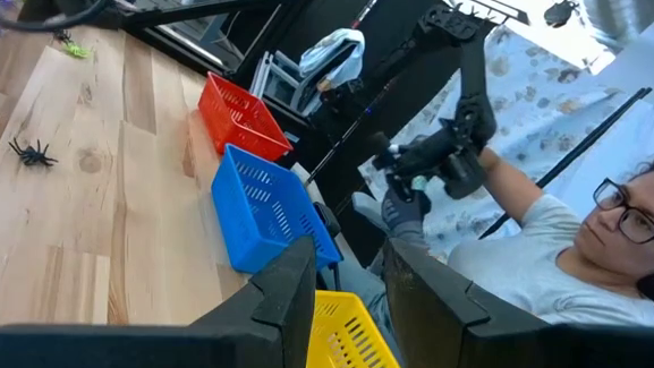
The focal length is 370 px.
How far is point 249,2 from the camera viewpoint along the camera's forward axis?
68.3cm

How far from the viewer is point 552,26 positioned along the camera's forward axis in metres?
2.32

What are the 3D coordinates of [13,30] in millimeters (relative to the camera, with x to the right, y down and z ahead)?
(-357, -175, 410)

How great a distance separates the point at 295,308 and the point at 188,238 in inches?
12.33

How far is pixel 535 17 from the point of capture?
2.34m

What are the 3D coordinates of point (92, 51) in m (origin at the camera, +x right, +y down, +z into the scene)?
(-0.325, -0.183, 0.501)

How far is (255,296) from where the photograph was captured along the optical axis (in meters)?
0.07

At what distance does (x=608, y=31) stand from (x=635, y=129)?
4.430 feet

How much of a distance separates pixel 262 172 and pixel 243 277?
153 mm

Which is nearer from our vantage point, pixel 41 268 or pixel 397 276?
pixel 397 276

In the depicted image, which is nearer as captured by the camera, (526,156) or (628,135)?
(628,135)

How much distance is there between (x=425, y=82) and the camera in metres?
2.37

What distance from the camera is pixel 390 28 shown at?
8.394 feet

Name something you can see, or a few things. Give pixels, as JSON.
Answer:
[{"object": "person", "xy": [572, 250]}]

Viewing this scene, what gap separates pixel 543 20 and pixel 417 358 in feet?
9.26

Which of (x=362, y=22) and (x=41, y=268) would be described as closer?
(x=41, y=268)

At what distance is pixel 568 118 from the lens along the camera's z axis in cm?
150.6

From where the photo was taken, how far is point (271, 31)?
734mm
